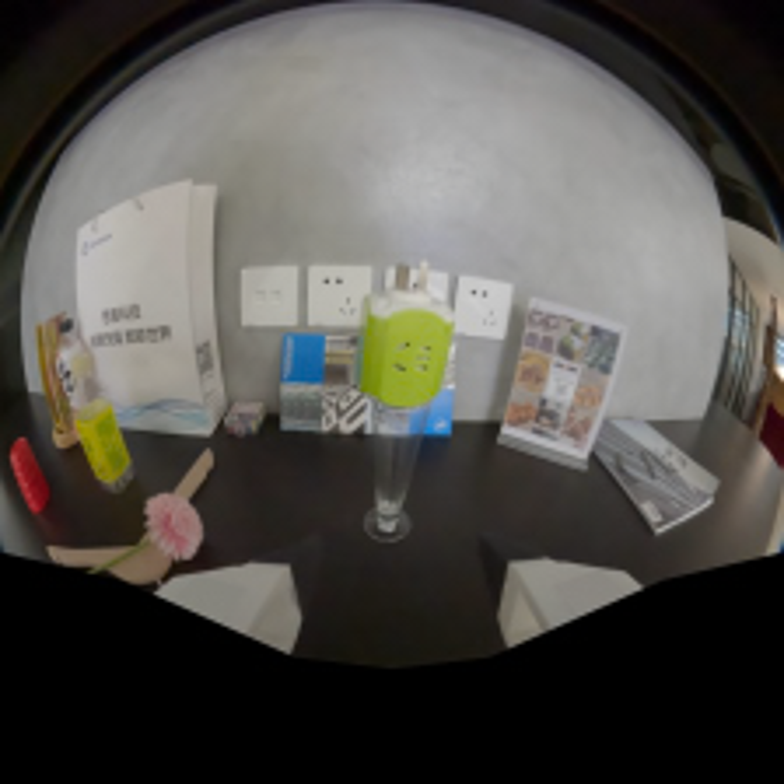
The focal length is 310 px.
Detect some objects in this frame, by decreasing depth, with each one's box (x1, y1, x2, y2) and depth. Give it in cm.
blue box: [280, 332, 455, 438], 41.6 cm
white wall socket: [455, 276, 514, 340], 41.5 cm
small patterned box: [224, 402, 266, 438], 40.2 cm
white wall socket: [385, 266, 448, 304], 39.6 cm
white wall socket: [308, 266, 371, 326], 39.2 cm
white wall socket: [242, 266, 298, 326], 38.2 cm
clear glass vase: [364, 399, 430, 542], 22.1 cm
pink flower: [147, 494, 203, 560], 18.8 cm
green power strip: [360, 294, 455, 410], 18.1 cm

